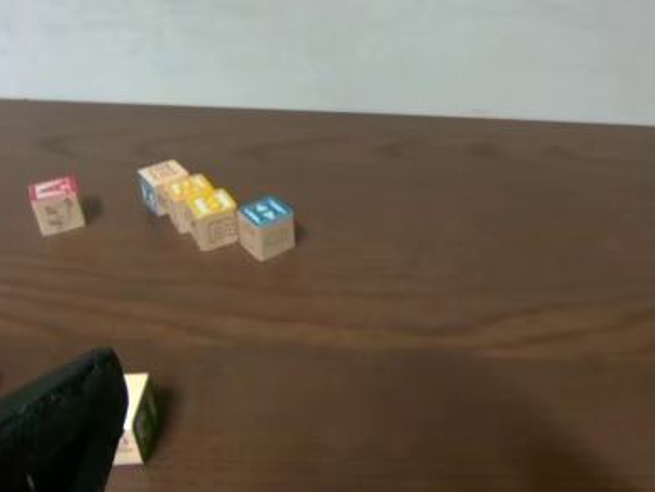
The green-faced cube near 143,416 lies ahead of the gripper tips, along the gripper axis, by 11 cm.
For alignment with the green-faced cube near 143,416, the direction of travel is left.
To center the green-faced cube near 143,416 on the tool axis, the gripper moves 11 cm to the left and 13 cm down.
